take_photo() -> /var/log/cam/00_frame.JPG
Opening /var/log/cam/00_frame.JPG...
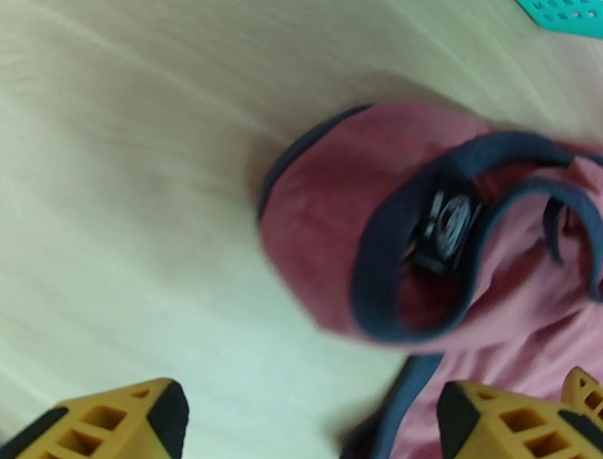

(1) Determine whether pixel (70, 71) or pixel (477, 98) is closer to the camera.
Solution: pixel (70, 71)
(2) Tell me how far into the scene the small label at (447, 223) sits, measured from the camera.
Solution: 140mm
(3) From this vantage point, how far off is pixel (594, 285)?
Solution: 144mm
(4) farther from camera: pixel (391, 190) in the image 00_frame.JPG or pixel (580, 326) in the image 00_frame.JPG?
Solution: pixel (580, 326) in the image 00_frame.JPG
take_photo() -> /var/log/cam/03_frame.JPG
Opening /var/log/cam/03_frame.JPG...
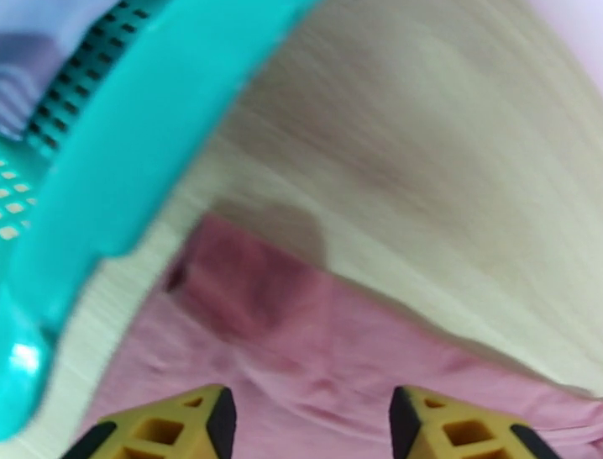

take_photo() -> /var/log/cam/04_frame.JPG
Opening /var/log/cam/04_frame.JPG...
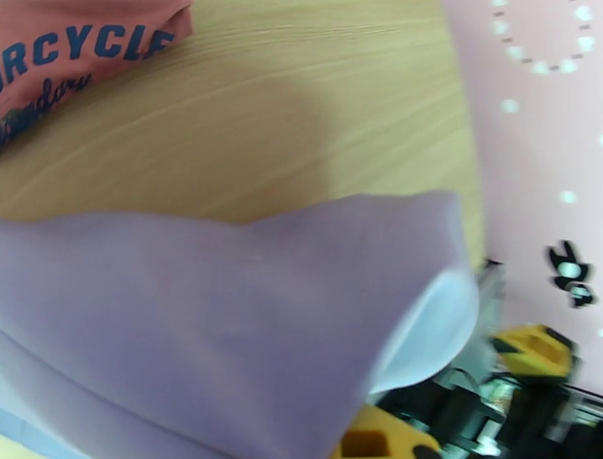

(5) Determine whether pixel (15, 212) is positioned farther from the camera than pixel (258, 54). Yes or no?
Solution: no
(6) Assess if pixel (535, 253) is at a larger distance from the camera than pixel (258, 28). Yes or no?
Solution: yes
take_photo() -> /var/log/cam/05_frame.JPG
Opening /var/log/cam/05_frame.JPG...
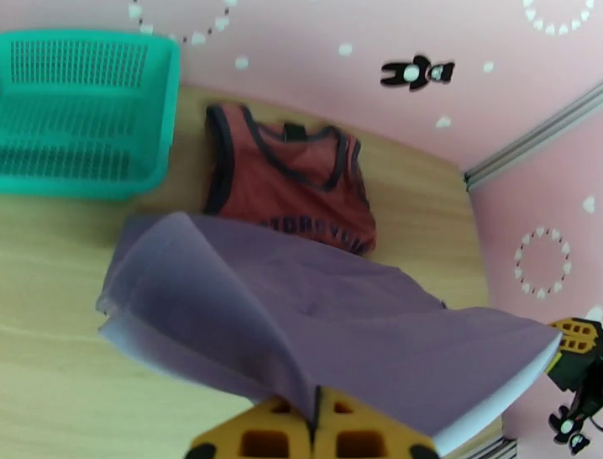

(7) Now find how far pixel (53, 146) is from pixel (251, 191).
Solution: 315mm
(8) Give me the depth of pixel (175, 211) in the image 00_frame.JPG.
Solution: 141mm
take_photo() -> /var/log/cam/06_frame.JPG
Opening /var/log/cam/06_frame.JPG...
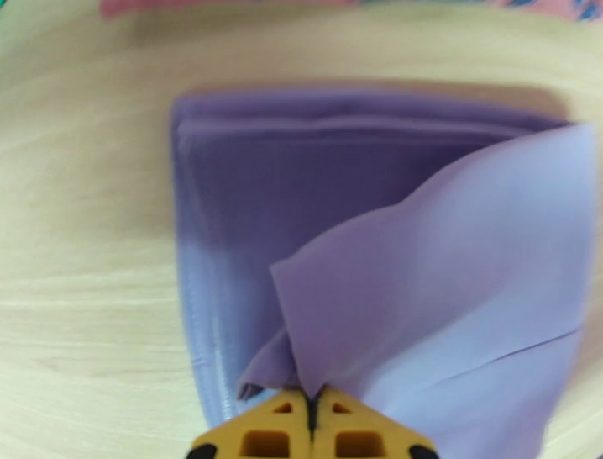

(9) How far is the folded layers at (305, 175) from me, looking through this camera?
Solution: 147mm
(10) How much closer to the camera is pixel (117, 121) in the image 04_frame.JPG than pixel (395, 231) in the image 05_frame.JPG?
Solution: 441mm
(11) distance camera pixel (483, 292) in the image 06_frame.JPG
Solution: 146mm
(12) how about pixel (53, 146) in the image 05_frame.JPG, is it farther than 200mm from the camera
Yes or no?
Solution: yes
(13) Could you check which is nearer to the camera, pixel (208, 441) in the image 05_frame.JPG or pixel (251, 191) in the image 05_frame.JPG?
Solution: pixel (208, 441) in the image 05_frame.JPG
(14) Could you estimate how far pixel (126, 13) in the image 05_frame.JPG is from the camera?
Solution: 401mm
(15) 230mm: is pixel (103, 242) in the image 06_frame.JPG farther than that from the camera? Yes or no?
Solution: no
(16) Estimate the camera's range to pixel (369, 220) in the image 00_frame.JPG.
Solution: 126mm
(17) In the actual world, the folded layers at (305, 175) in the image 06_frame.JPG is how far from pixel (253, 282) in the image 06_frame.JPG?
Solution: 51mm
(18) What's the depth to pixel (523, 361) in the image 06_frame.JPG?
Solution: 162mm
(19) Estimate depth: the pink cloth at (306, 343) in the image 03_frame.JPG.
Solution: 150mm
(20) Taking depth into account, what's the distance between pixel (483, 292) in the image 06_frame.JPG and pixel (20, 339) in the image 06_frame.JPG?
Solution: 262mm
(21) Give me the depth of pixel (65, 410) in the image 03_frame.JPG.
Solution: 133mm
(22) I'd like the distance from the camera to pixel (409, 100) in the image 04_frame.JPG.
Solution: 382mm
